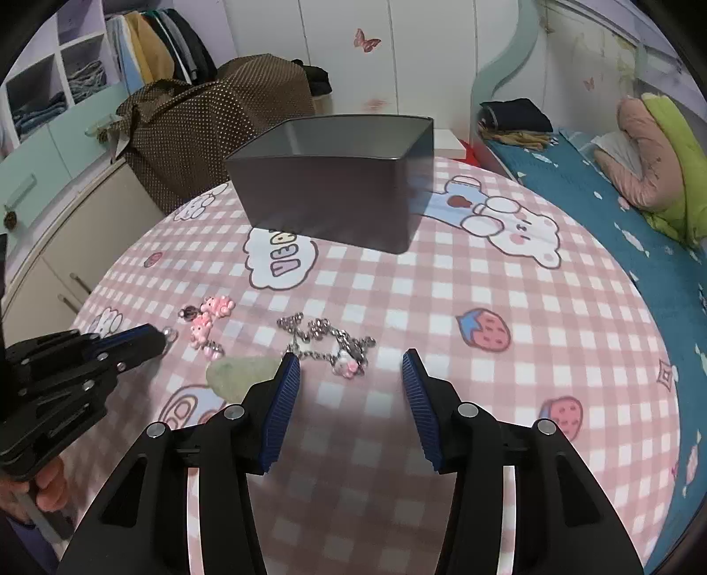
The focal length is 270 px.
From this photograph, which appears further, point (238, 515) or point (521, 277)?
point (521, 277)

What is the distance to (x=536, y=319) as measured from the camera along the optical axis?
0.436 ft

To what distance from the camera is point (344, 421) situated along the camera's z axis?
11.9 centimetres

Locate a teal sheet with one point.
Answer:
(619, 239)

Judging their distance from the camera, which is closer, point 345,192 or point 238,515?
point 238,515

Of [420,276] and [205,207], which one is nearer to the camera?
[420,276]

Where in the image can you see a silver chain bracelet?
(329, 339)

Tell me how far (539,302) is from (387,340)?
0.326 ft

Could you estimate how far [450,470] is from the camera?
0.062 meters

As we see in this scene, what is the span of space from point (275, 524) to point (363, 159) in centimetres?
18.8

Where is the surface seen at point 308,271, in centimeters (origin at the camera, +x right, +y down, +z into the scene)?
(-2.7, -1.6, 18.4)

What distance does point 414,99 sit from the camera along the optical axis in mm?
1078

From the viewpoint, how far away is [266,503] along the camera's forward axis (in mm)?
96

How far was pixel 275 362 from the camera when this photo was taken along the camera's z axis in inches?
5.62

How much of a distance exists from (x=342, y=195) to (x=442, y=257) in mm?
77

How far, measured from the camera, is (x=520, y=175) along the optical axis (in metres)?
0.752

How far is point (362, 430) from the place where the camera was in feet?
0.377

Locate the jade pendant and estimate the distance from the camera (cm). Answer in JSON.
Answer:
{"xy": [241, 374], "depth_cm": 13.3}

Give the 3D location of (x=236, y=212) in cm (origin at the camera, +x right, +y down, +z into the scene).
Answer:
(-11.5, -8.5, 25.7)

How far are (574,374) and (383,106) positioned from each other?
4.665 feet
